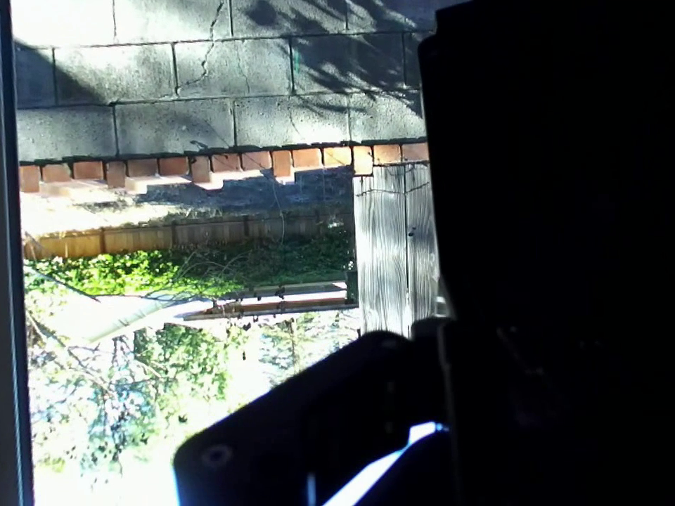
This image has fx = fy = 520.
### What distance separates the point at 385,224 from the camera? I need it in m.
1.90 m

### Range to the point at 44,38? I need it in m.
1.80 m

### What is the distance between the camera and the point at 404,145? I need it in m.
1.83 m

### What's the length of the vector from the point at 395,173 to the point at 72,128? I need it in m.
1.13 m

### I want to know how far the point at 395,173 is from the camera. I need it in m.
1.87 m

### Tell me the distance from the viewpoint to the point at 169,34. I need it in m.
1.80 m

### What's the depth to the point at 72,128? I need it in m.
1.82 m

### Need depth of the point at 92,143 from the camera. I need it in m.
1.83 m

